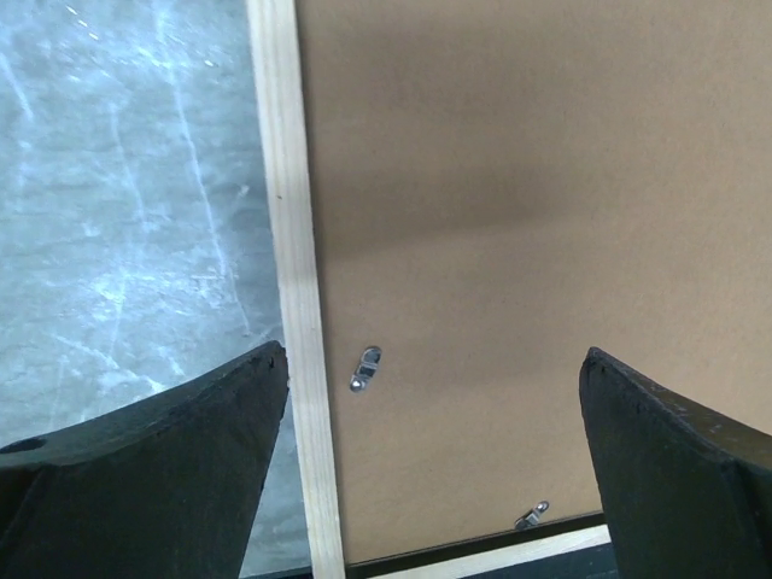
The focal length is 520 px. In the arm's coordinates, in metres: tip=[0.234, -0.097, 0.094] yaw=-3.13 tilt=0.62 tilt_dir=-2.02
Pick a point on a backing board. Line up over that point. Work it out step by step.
Backing board: pixel (607, 169)
Spot straight below the gripper: (382, 269)
Error right in the image: about 0.105 m
Error up in the image: about 0.040 m
Image right, in the arm's axes = (cos(yaw), sin(yaw)) = (cos(-3.13), sin(-3.13)) = (-1.000, -0.012)
Image up, in the arm's axes = (-sin(yaw), cos(yaw)) = (0.012, -1.000)
Move = error right * image right + error up * image up = 0.105 * (-1.000, -0.012) + 0.040 * (0.012, -1.000) = (-0.105, -0.041) m
Target = tip + move = (0.234, -0.097) + (-0.105, -0.041) = (0.129, -0.138) m
Distance to move = sqrt((-0.105)^2 + (-0.041)^2) = 0.113 m
Lined up to begin with (within 0.02 m)? 0.113 >= 0.02, so no
